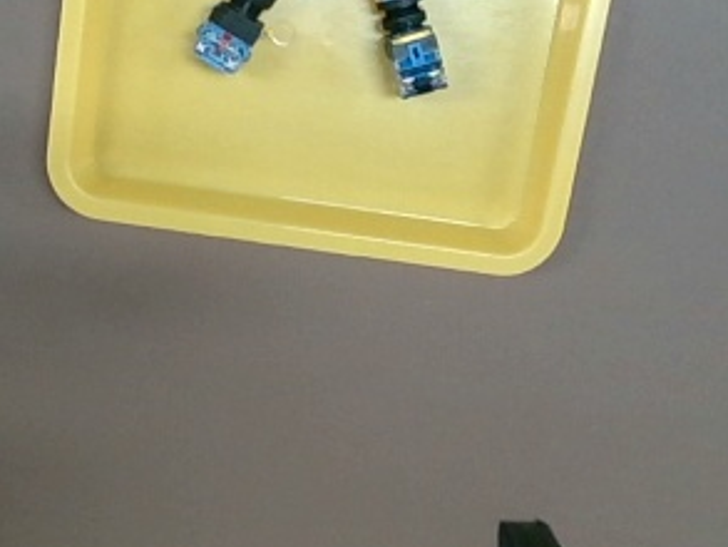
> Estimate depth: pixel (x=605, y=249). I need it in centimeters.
66
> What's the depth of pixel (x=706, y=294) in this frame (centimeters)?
68
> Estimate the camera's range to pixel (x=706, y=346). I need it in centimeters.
69
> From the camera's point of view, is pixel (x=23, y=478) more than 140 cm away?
no
